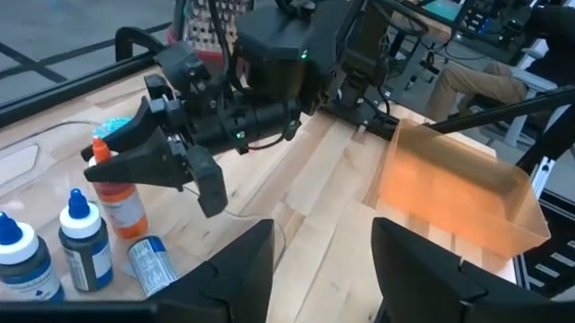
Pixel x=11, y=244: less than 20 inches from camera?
yes
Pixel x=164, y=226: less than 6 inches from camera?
no
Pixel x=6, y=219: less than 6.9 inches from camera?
no
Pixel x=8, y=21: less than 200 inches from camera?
yes
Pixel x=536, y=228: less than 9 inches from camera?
no
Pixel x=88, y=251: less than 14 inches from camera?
yes
